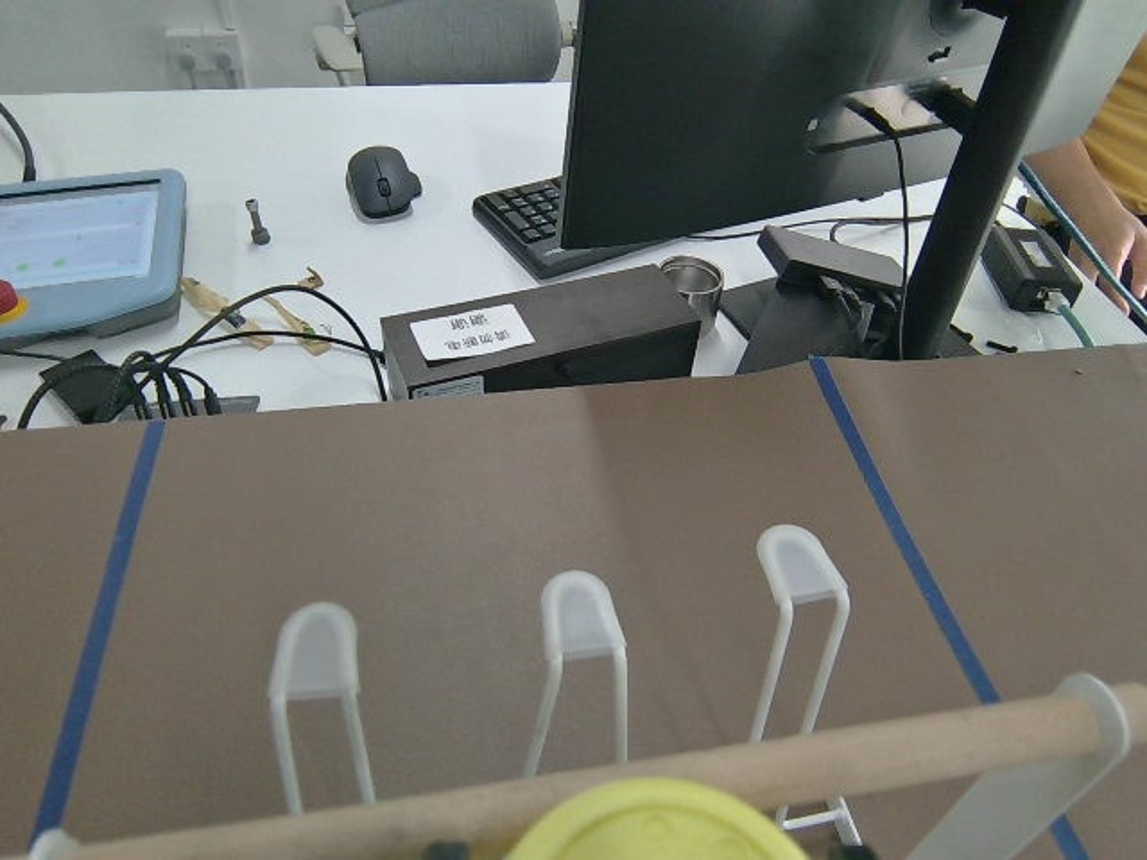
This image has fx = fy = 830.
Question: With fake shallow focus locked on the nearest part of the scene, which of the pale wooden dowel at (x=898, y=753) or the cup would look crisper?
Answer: the pale wooden dowel

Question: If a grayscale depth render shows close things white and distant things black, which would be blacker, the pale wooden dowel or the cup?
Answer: the cup

